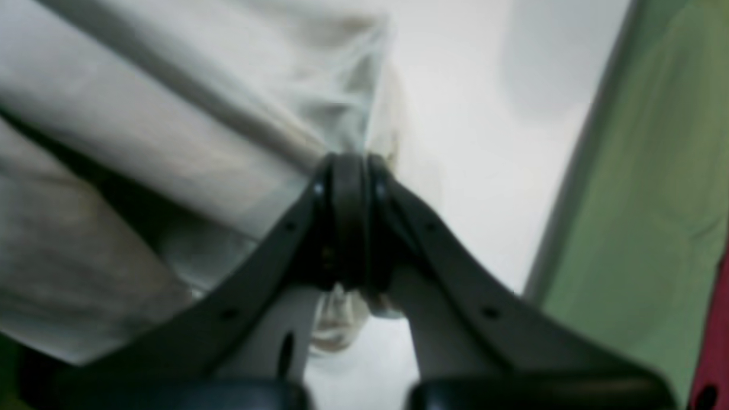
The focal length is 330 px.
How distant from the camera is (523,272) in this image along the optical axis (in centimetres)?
21.7

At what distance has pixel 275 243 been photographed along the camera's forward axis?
0.079m

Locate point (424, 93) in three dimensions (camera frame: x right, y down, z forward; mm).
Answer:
(36, -66, 193)

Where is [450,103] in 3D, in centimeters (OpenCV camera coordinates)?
(5.3, -6.3, 19.9)

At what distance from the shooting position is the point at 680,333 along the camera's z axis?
26.3cm

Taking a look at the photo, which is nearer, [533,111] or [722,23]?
[533,111]

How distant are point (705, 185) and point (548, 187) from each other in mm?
176

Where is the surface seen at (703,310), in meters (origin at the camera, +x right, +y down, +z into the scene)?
(0.290, 0.091, 0.273)

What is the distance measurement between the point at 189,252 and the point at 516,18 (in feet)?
0.798

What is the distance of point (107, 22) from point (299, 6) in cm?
8.1

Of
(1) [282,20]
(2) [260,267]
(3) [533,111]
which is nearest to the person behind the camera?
(2) [260,267]

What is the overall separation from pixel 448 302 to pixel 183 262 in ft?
0.412

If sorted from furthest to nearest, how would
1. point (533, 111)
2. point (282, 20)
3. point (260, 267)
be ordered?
point (533, 111), point (282, 20), point (260, 267)

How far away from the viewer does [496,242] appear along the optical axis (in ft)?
0.691

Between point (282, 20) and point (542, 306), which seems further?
point (542, 306)

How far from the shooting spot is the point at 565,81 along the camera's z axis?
0.230 meters

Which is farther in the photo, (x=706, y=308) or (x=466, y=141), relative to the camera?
(x=706, y=308)

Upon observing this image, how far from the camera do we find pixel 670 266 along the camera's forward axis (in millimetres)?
260

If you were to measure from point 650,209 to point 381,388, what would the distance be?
24.6 cm

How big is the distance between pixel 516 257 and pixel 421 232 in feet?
0.531

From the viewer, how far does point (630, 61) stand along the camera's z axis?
249 mm

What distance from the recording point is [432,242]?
7.8 centimetres

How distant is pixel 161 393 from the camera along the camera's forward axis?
0.121 feet
